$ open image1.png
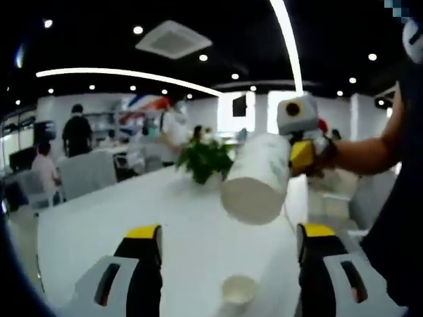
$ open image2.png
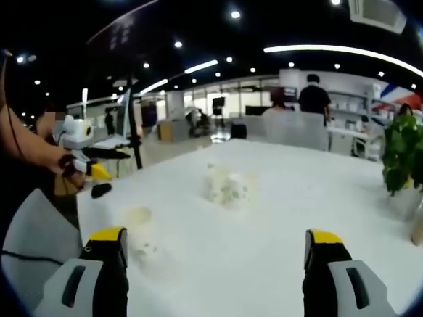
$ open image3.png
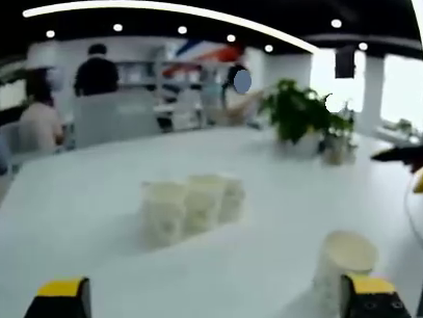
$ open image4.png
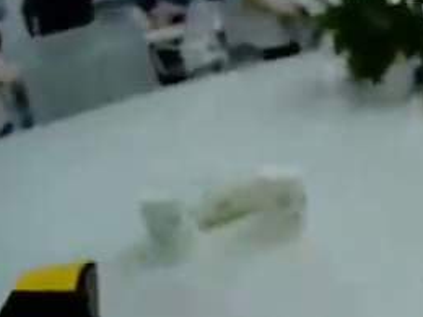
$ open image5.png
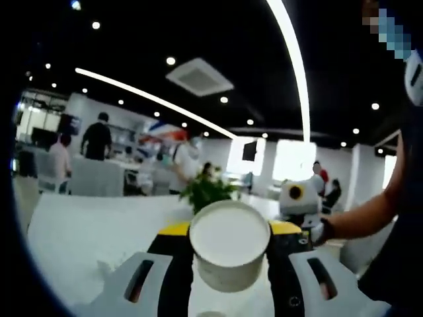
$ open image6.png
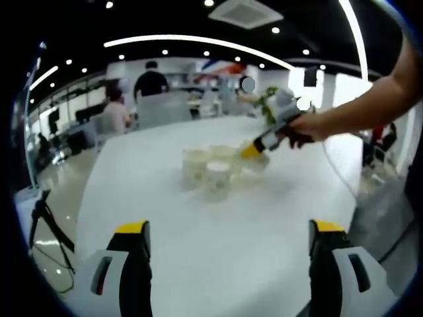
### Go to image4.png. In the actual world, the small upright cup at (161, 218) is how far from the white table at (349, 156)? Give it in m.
0.35m

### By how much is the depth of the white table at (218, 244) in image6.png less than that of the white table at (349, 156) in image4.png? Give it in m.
0.33m

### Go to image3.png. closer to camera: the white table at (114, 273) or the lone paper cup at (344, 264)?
the lone paper cup

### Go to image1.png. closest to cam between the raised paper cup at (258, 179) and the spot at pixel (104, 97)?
the raised paper cup at (258, 179)

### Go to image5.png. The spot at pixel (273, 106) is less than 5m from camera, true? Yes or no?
yes

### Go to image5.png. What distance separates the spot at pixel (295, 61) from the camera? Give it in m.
1.29m

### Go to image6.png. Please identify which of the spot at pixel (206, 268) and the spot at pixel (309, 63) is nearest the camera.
the spot at pixel (206, 268)

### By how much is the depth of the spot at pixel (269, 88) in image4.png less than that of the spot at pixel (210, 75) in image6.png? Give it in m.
3.87m

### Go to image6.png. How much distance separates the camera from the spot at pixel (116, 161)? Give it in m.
0.48m

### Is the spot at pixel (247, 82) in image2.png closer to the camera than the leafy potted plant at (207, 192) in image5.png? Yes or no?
no

